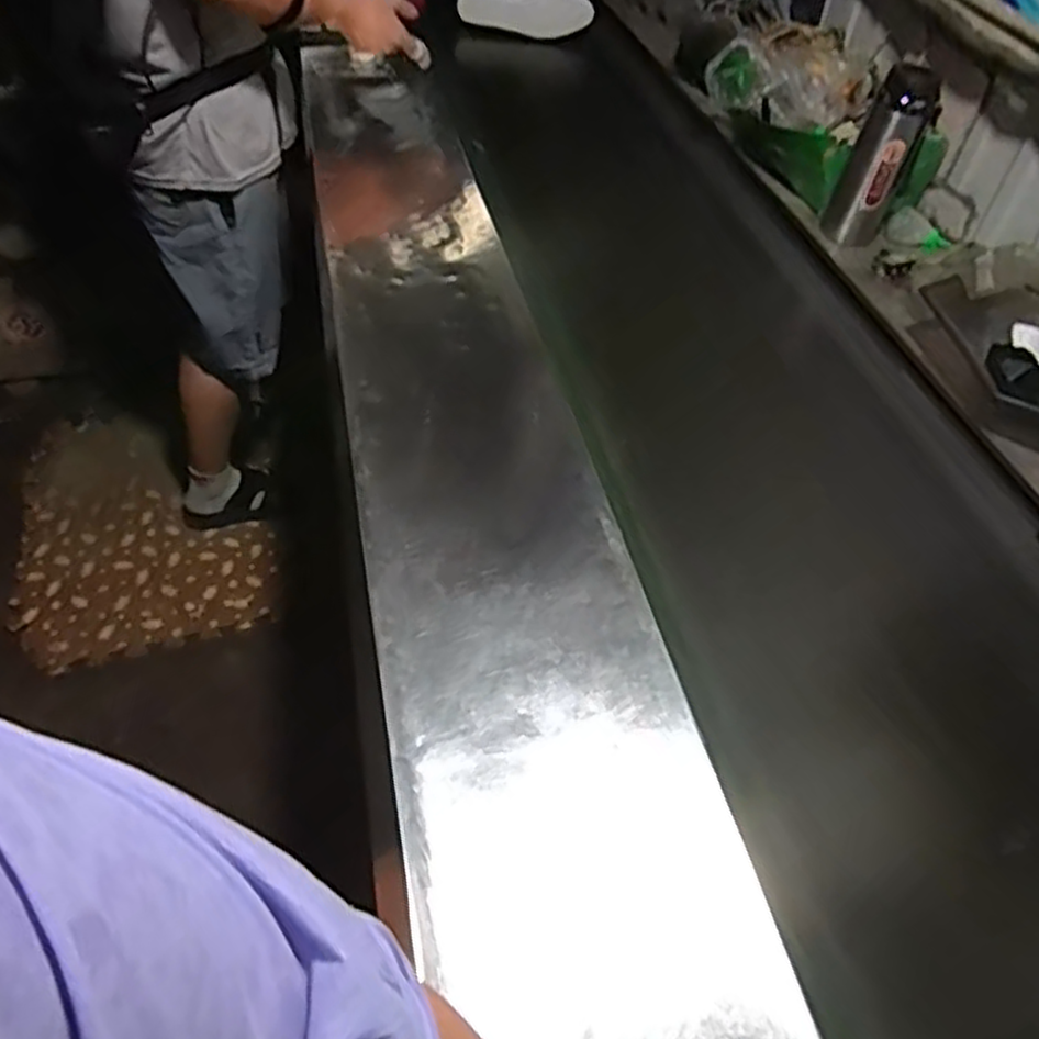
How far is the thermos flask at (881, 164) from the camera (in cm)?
111.1
